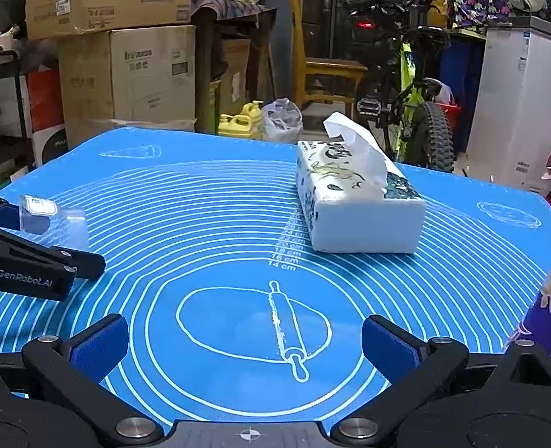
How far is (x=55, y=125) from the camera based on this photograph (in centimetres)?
102.0

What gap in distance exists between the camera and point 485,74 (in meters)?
1.55

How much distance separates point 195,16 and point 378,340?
4.145 feet

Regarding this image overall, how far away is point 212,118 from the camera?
141.1 cm

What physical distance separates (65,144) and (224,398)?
1.17 meters

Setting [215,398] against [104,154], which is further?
[104,154]

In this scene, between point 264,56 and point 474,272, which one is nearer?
point 474,272

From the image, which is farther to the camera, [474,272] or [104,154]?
[104,154]

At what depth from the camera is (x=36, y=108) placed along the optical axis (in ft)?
3.08

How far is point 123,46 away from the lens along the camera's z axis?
2.843ft

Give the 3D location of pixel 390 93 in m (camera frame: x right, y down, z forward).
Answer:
(0.474, -0.531, 1.433)

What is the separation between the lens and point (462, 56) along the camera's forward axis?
177.6 cm

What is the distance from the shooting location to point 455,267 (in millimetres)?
294

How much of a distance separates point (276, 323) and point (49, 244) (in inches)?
6.32

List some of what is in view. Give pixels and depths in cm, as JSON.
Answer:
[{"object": "blue mat", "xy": [226, 229], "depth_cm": 32.3}, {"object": "cup", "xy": [53, 217], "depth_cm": 22.5}]

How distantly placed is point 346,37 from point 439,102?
123.3cm

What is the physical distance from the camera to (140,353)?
19.8cm

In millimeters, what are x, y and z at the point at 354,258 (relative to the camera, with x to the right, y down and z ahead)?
(63, 27, 296)
